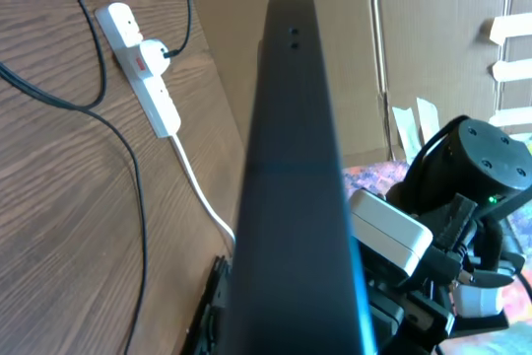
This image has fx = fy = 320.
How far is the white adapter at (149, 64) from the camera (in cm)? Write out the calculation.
Actual size ≈ 6.3 cm
Edge pixels: (127, 76), (164, 57)
Size in pixels = √((164 - 127)² + (76 - 57)²) = 42 px
Depth = focal length × actual size / size in pixels = 320 × 6.3 / 42 = 48.0 cm
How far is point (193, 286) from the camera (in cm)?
57.5
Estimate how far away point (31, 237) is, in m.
0.31
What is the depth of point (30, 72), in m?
0.34
